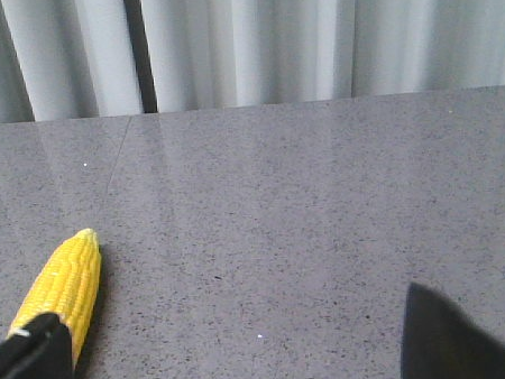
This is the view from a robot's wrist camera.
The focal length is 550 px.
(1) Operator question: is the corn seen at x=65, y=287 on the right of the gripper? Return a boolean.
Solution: false
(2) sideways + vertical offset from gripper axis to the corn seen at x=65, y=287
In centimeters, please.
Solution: 12.4 left, 13.2 down
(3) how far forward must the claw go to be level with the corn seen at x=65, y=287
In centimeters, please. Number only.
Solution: 25.5
